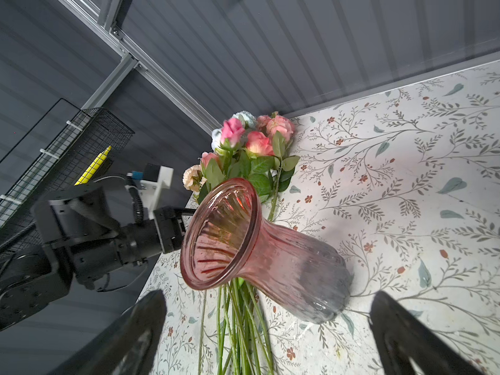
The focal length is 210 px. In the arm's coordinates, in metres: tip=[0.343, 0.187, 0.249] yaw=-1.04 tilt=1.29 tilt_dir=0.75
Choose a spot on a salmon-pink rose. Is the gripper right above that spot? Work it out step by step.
Salmon-pink rose: pixel (258, 147)
Going straight down, the gripper lands at: (392, 354)
Error right in the picture ≈ -0.136 m
Error up in the picture ≈ 0.361 m
Picture right, in the arm's axes = (cos(yaw), sin(yaw)) = (cos(-1.04), sin(-1.04)) = (0.506, -0.862)
Picture up, in the arm's axes = (-sin(yaw), cos(yaw)) = (0.862, 0.506)
Move = error right * picture right + error up * picture up = -0.136 * (0.506, -0.862) + 0.361 * (0.862, 0.506) = (0.242, 0.300) m
New position = tip + move = (0.343, 0.187) + (0.242, 0.300) = (0.585, 0.487) m
Distance to move = sqrt(0.242^2 + 0.300^2) = 0.385 m
Lined up (within 0.02 m)? 0.385 >= 0.02, so no
